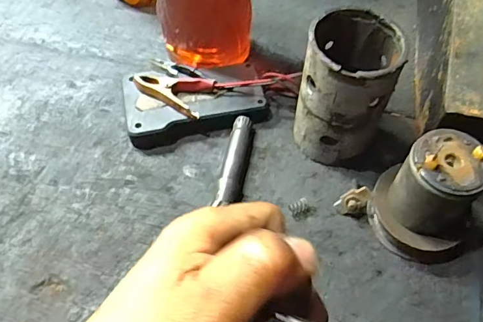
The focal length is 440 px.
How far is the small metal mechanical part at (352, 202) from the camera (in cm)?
33.8
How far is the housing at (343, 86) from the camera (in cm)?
34.5
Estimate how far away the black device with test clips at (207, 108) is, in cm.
38.3
